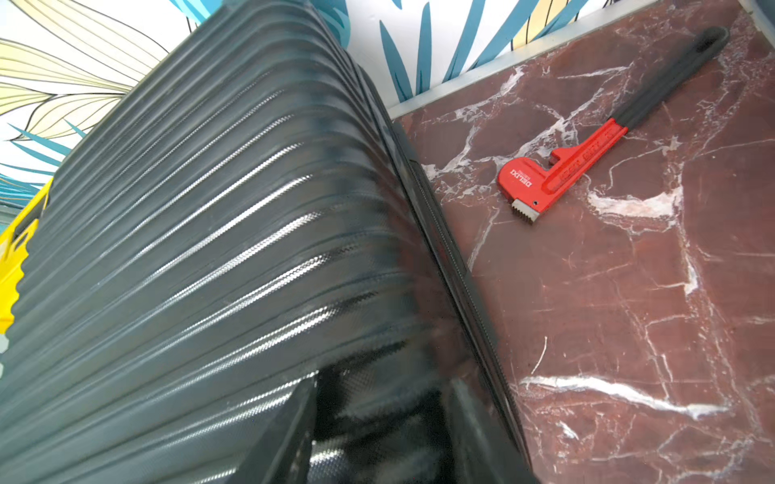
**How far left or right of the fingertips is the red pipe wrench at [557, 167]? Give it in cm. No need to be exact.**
right: 17

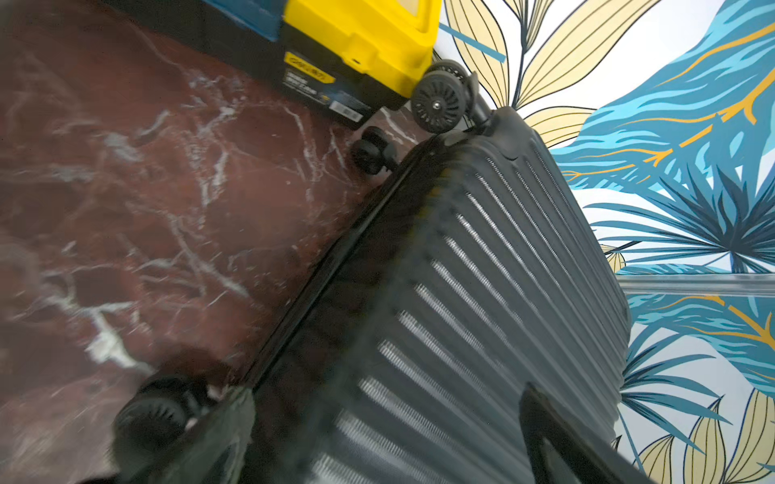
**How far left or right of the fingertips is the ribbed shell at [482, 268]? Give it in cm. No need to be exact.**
right: 7

